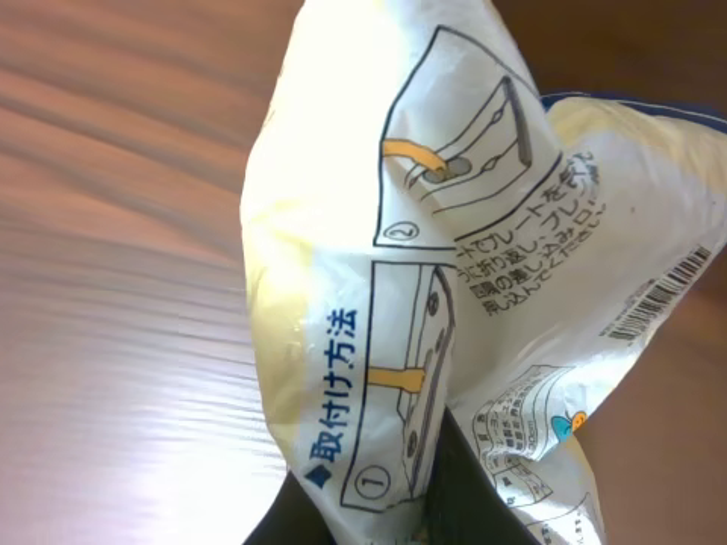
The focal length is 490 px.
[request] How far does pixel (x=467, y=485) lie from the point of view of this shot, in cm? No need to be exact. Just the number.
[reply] 6
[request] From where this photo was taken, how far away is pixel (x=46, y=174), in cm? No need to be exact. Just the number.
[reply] 15
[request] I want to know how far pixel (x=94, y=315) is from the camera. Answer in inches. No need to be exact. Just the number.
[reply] 6
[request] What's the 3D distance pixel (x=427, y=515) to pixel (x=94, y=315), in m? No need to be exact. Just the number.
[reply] 0.13
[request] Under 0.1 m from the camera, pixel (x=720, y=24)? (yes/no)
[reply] no
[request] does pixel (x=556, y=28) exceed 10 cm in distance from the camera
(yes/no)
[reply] yes
